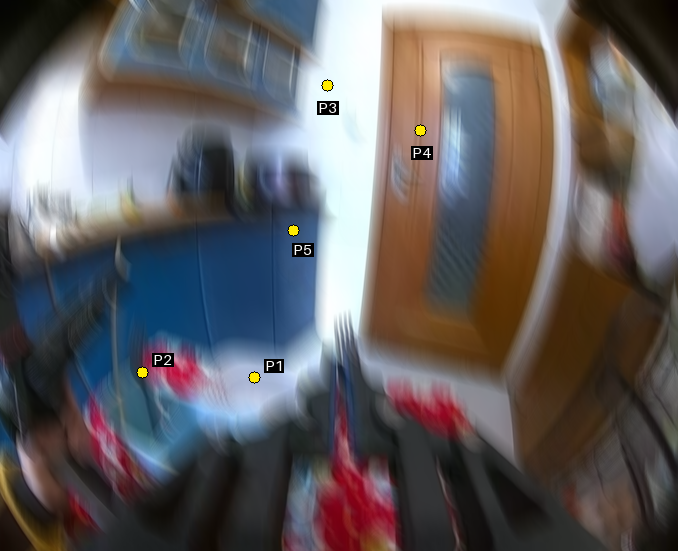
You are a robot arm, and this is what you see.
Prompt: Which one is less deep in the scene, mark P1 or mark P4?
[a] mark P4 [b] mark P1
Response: [b] mark P1

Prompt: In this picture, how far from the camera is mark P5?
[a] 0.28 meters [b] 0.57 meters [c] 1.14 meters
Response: [c] 1.14 meters

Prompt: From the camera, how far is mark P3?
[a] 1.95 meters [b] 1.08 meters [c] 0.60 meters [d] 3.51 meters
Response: [b] 1.08 meters

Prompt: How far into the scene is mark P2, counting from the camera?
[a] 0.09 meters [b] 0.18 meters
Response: [b] 0.18 meters

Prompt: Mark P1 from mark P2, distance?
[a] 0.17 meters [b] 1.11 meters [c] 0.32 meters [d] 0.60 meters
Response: [a] 0.17 meters

